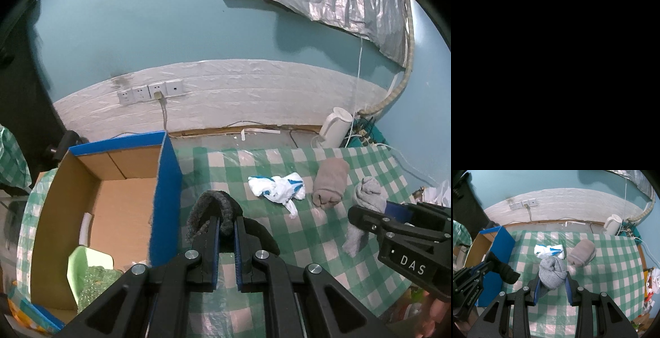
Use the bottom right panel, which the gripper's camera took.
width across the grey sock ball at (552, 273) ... 3 cm
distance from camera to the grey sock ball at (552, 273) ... 9 cm
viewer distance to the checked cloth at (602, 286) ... 23 cm
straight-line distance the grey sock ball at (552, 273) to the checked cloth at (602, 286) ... 24 cm
